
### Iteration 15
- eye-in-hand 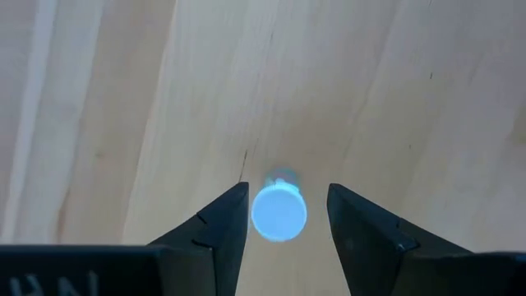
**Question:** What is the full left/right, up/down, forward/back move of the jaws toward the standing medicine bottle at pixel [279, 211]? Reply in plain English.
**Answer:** To bring the fingertips to the standing medicine bottle at pixel [279, 211], the gripper must move 0.4 centimeters to the left, 1.2 centimeters down and 0.8 centimeters forward.


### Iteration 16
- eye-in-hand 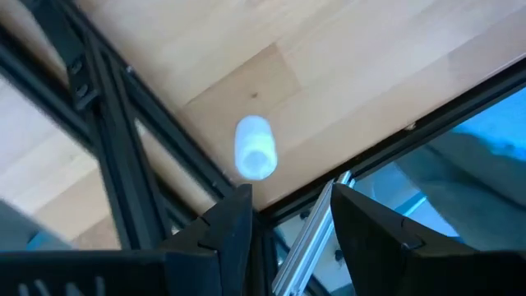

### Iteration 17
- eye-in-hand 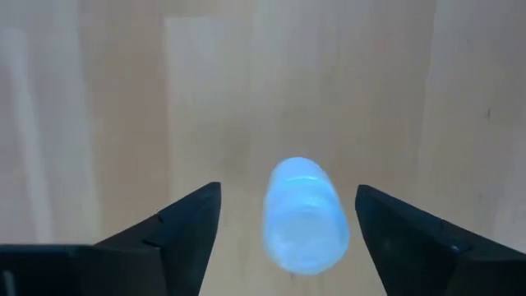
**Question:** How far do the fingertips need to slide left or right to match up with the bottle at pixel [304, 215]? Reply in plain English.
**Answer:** The left-right offset of the bottle at pixel [304, 215] with respect to the end effector is 0.3 centimeters to the right.

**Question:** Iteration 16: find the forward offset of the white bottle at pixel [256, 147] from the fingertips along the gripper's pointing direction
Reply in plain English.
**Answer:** For the fingertips to be even with the white bottle at pixel [256, 147], the arm must advance 9.4 centimeters.


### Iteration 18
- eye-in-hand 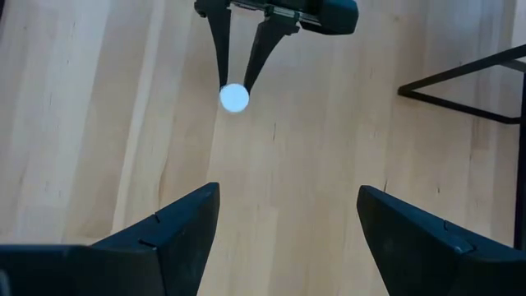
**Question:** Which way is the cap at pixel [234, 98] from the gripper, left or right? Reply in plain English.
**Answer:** Relative to the gripper, the cap at pixel [234, 98] is on the left.

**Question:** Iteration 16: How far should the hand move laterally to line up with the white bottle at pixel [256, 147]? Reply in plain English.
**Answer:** The left-right offset of the white bottle at pixel [256, 147] with respect to the end effector is 1.8 centimeters to the left.

